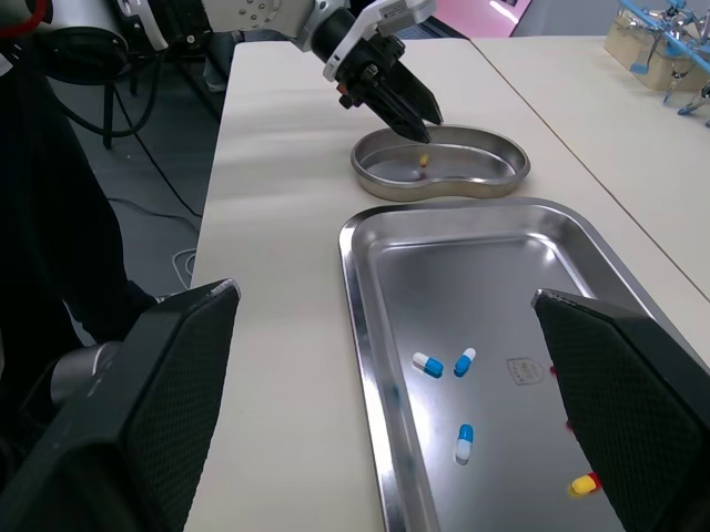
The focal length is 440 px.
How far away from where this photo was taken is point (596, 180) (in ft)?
1.425

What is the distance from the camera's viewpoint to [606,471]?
7.5 cm

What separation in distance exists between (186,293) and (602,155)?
0.500m

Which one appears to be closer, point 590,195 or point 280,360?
point 280,360

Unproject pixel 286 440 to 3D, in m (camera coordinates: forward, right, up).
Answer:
(0.244, -0.039, -0.098)

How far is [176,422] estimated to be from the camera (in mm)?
67

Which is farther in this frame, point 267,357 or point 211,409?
point 267,357

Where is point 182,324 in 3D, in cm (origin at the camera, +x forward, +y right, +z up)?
(7.2, -2.9, -0.9)

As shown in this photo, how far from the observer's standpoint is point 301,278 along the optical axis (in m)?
0.330

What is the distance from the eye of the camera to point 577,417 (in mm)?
84

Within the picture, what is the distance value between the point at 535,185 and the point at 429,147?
0.113 m

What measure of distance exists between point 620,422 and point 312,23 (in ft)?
1.315

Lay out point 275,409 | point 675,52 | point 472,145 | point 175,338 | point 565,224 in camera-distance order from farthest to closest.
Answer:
point 675,52 > point 472,145 > point 565,224 > point 275,409 > point 175,338

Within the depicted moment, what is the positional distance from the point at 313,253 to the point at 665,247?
29.7 centimetres

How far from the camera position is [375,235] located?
0.353 metres

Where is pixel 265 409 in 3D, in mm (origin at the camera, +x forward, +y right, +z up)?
(257, -54, -84)

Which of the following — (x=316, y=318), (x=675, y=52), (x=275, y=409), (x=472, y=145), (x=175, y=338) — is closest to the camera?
(x=175, y=338)

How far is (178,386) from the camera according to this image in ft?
0.221

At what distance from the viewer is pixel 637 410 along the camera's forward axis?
0.067 meters

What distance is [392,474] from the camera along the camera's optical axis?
211 millimetres

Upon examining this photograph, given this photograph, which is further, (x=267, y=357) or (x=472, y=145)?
(x=472, y=145)

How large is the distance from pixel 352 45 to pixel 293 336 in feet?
0.809

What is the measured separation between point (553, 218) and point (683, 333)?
0.125 meters
